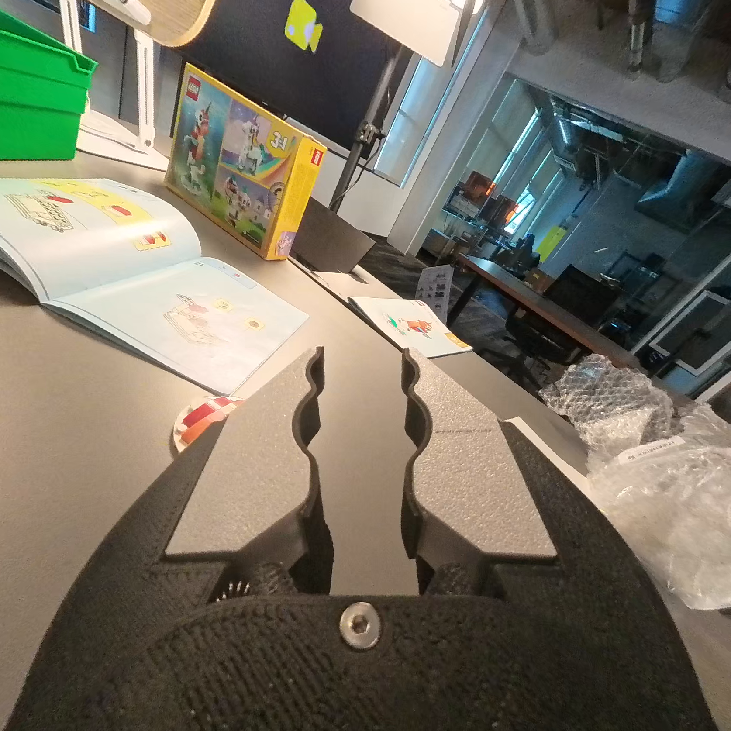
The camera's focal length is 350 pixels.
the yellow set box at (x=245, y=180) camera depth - 42.7 centimeters
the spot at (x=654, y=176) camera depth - 504.5 centimeters
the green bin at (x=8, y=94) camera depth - 31.5 centimeters
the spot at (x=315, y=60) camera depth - 158.9 centimeters
